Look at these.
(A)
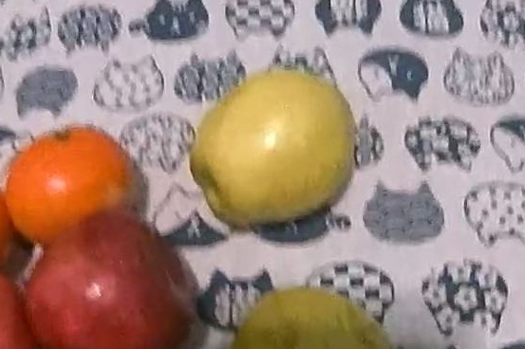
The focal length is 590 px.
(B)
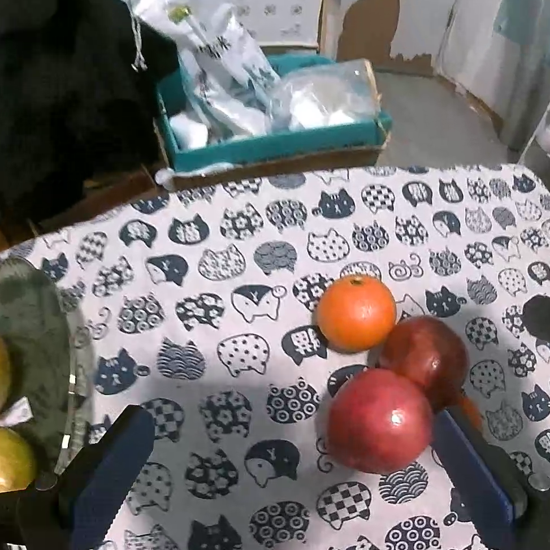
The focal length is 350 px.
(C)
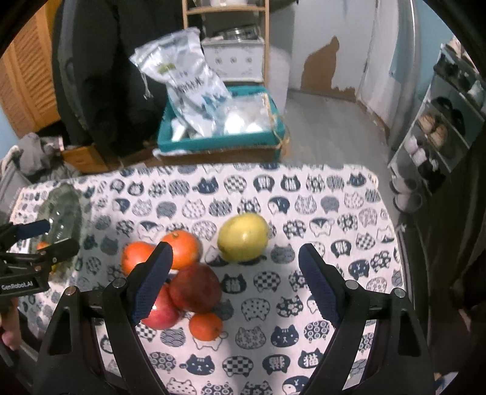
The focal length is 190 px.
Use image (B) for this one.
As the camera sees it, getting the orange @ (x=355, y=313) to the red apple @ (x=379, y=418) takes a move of 6 mm right, 61 mm down and 57 mm back.
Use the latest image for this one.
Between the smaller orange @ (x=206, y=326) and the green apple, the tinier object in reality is the smaller orange.
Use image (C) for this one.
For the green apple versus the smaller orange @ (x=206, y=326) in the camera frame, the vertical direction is up.
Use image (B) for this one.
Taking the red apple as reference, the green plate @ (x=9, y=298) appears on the left side in the photo.
